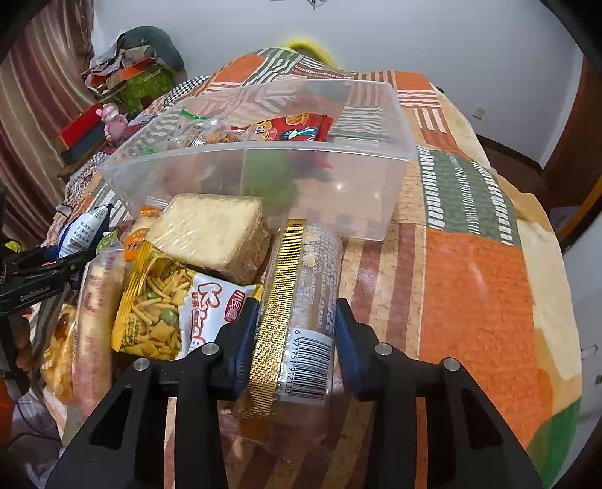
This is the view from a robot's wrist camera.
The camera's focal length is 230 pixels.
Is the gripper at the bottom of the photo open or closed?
Its jaws are open, one on either side of a package.

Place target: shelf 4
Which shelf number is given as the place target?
Shelf 4

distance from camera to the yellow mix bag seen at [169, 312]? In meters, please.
0.107 meters

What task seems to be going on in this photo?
Packaged food items seem to be getting picked up and put into a container.

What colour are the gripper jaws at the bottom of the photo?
Black

